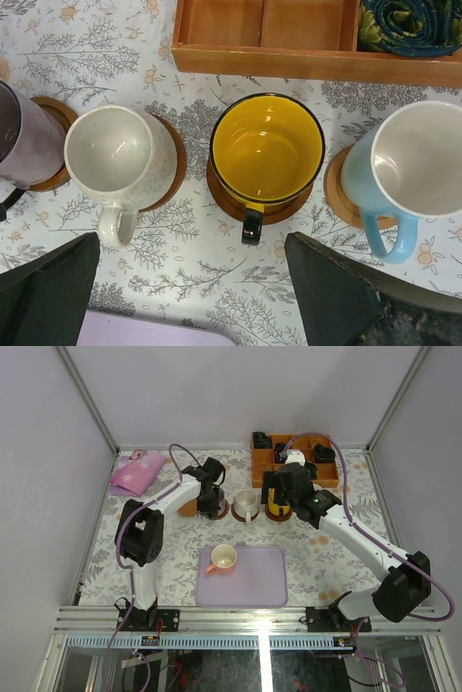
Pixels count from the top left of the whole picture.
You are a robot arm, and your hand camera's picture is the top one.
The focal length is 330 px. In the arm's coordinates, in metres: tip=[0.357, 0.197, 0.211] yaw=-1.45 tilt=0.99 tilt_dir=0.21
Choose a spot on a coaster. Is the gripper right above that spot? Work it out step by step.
Coaster: at (64, 108)
Going straight down, the gripper lands at: (221, 238)
Offset right in the image ≈ -0.174 m
Offset up in the image ≈ 0.145 m
Image right, in the arm's axes = (cos(yaw), sin(yaw)) = (cos(-1.45), sin(-1.45)) = (0.121, -0.993)
Image up, in the arm's axes = (-sin(yaw), cos(yaw)) = (0.993, 0.121)
Move = offset right * image right + offset up * image up = -0.174 * (0.121, -0.993) + 0.145 * (0.993, 0.121) = (0.123, 0.190) m
Goal = tip + move = (0.357, 0.197) + (0.123, 0.190) = (0.480, 0.387) m
Length of the move = sqrt(0.123^2 + 0.190^2) = 0.226 m
Lined up (within 0.02 m)? 0.226 >= 0.02, so no
